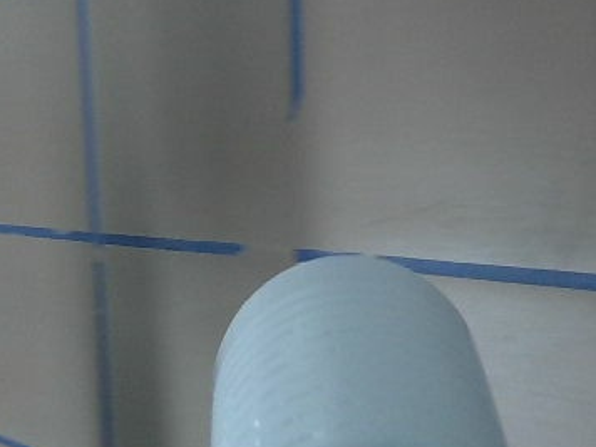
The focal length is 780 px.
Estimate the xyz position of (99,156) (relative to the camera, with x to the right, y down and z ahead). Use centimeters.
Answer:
(-18.1, -6.1, 71.9)

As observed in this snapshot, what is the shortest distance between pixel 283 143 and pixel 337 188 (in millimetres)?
59

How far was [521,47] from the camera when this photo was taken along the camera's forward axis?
1.535 ft

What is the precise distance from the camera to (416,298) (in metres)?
0.17

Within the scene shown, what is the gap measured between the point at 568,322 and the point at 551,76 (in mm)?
145

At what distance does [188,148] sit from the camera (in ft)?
2.12

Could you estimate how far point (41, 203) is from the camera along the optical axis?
0.79 metres

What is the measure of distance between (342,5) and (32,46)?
368 mm

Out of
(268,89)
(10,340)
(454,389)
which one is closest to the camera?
(454,389)

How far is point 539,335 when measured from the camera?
471 millimetres

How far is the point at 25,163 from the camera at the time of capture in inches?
31.25

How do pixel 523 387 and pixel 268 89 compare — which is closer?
pixel 523 387

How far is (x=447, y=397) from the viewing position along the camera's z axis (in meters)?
0.14

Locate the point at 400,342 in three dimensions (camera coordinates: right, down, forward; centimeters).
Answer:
(2.0, 2.3, 15.1)

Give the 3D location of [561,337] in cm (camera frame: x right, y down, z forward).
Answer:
(15.8, 6.8, 46.2)

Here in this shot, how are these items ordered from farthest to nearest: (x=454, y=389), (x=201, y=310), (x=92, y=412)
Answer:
(x=92, y=412)
(x=201, y=310)
(x=454, y=389)

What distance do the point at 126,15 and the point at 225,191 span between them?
0.19 meters

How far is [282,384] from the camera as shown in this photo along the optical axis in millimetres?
146

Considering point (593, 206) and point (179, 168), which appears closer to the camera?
point (593, 206)

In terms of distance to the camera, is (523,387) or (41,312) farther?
(41,312)

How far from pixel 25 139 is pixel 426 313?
0.70 meters

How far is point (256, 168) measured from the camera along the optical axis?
23.75 inches

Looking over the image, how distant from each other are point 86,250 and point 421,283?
612 mm
